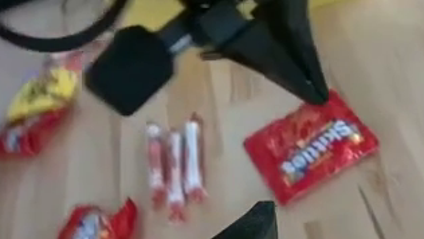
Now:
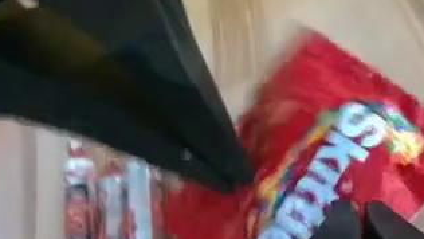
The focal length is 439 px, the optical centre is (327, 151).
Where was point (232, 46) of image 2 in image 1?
[241, 82]
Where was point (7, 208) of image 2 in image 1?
[100, 151]
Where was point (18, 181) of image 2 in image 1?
[107, 138]
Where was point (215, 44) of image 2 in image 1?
[231, 81]
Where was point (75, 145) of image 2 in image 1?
[149, 121]
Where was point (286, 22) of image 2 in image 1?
hidden
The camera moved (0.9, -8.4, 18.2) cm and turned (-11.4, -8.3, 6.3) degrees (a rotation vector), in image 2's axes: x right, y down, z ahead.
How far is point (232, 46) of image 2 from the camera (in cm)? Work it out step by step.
Same point in image 1: (241, 82)
Lens distortion: small
Without the rotation = (241, 82) rotated by (11.4, 8.3, -6.3) degrees = (291, -2)
Parallax in x = 291 - 232 = 59 px
Pixels from centre = 291 - 327 = -36 px
Depth = (focal length * move right - pixels from centre * move ahead) / parallax = (439 * 0.9 - (-36) * 18.2) / 59 = (395.1 - (-655.2)) / 59 = 1050.3 / 59 = 17.8 cm
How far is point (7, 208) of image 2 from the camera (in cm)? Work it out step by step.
Same point in image 1: (100, 151)
Lens distortion: too large to triangulate
Estimated depth ~ 20.2 cm
